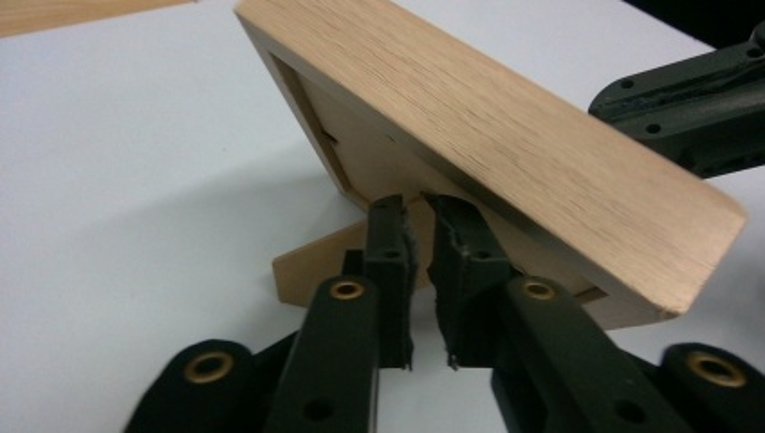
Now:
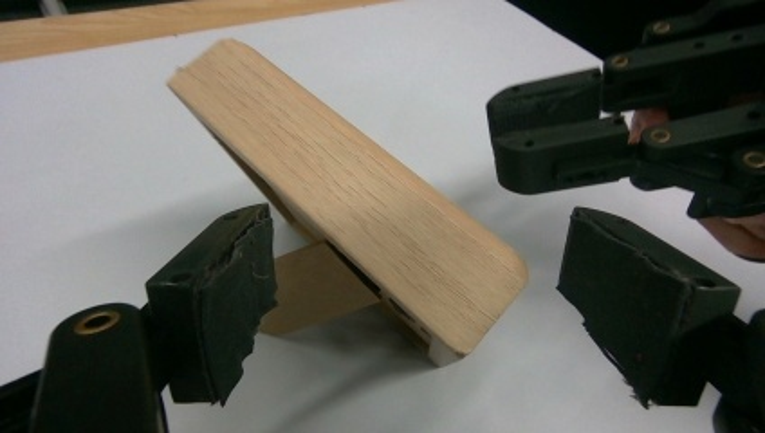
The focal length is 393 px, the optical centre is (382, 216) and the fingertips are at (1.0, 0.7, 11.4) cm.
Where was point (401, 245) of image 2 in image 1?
[569, 182]
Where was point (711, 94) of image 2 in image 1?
out of view
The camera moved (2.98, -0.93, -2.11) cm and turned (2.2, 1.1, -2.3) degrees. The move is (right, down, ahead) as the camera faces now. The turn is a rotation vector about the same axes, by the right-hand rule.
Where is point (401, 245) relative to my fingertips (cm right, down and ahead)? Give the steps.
In image 1: (569, 182)
Lens distortion: small
Without the rotation = (569, 182) rotated by (-2.2, -1.1, 2.3) degrees = (560, 205)
Shift in x = 560 − 401 = 159 px
Pixels from centre = 560 − 382 = 178 px
Depth = (focal length × move right − pixels from centre × move ahead) / shift = (393 × 2.98 − 178 × (-2.11)) / 159 = (1171.14 − (-375.58)) / 159 = 1546.72 / 159 = 9.7 cm
Right of the camera = (x − centre x) × depth / focal length = (401 − 382) × 9.7 / 393 = 0.5 cm
Down from the camera = (y − centre y) × depth / focal length = (245 − 216) × 9.7 / 393 = 0.7 cm
From the fingertips = (right, down, depth) − fingertips = (0.5, 0.7, 9.7) − (1.0, 0.7, 11.4) = (-0.5, 0.0, -1.7) cm
Would closing now pinch that exact spot? yes
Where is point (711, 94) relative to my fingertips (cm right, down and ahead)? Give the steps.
In image 1: out of view, so can't triangulate
Depth ≈ 13.5 cm
Right of the camera = (x − centre x) × depth / focal length = (711 − 382) × 13.5 / 393 = 11.3 cm
Down from the camera = (y − centre y) × depth / focal length = (94 − 216) × 13.5 / 393 = -4.2 cm
From the fingertips = (right, down, depth) − fingertips = (11.3, -4.2, 13.5) − (1.0, 0.7, 11.4) = (10.3, -4.9, 2.1) cm
Would closing now pinch that exact spot? no
